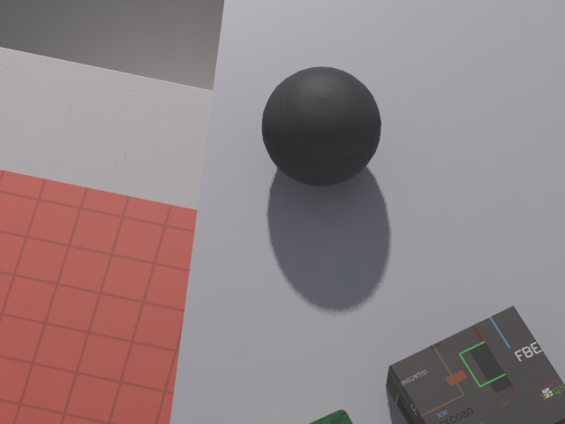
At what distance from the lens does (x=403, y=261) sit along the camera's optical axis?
3.573ft

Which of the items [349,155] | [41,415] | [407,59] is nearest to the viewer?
[349,155]

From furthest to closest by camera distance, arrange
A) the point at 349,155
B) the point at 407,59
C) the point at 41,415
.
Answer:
the point at 41,415 → the point at 407,59 → the point at 349,155

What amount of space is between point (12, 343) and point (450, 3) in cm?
41.6

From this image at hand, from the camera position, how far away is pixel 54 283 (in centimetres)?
140.0

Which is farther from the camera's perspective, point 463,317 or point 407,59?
point 407,59

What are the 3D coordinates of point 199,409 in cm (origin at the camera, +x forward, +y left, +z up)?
(104.4, 4.5, -10.5)

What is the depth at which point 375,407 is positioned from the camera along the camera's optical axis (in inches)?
41.20

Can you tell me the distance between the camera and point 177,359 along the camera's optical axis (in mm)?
1374

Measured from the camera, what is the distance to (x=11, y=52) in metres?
1.495

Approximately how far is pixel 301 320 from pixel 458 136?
14.9 centimetres

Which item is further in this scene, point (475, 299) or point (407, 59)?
point (407, 59)

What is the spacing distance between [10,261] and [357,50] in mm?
372

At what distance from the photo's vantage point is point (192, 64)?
2288 mm

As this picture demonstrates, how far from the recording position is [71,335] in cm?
138.1

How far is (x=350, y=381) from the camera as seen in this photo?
3.457ft

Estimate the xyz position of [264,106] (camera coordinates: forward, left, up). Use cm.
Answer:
(113.5, 1.0, 6.1)

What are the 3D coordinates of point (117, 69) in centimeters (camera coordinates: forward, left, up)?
(228.3, 19.2, 16.6)

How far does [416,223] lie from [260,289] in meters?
0.097

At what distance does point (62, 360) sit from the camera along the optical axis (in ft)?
4.498

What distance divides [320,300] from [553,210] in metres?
0.145

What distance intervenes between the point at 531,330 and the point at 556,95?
153mm
